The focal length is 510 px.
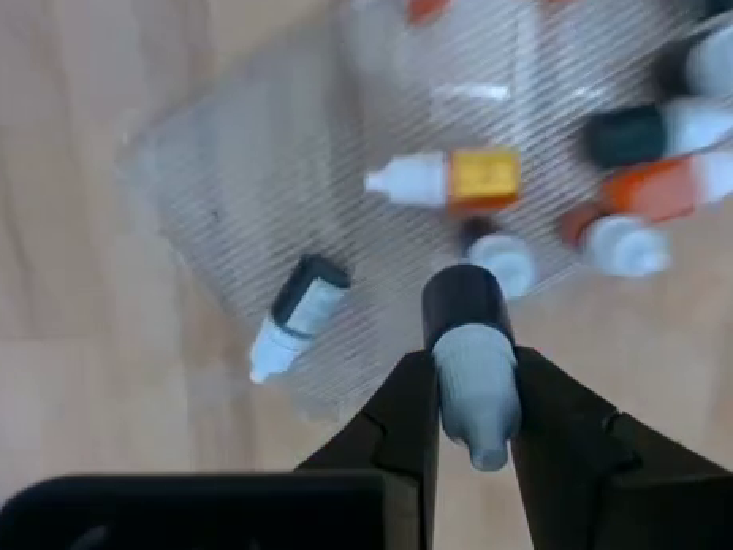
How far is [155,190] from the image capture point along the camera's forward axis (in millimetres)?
180

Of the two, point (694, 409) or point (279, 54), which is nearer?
point (279, 54)

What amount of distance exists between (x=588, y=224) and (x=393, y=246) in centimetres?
6.8

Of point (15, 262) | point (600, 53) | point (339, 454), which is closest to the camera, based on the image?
point (339, 454)

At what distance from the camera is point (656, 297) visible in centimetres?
18.8

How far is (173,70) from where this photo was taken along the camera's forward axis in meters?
0.169

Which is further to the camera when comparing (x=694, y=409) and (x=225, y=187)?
(x=694, y=409)

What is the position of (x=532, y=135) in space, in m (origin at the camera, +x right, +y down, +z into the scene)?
(0.057, -0.048, 0.171)

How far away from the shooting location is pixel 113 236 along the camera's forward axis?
7.26 inches

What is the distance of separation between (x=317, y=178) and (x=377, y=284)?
0.043 meters

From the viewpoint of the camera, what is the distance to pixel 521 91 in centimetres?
16.7

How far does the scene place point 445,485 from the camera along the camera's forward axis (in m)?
0.213

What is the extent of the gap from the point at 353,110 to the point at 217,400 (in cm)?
11.9

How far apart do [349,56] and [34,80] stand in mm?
98

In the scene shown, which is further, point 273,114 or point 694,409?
point 694,409

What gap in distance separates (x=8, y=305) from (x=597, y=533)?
203mm

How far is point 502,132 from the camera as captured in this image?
0.561 feet

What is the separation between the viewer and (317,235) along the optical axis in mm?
183

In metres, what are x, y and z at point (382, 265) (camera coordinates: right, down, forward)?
(0.006, -0.003, 0.185)

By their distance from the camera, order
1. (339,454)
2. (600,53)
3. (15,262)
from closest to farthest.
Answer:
(339,454), (600,53), (15,262)

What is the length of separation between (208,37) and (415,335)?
0.121 m

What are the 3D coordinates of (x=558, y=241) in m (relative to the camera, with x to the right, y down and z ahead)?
(0.070, -0.012, 0.182)

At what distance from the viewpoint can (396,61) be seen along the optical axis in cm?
16.6
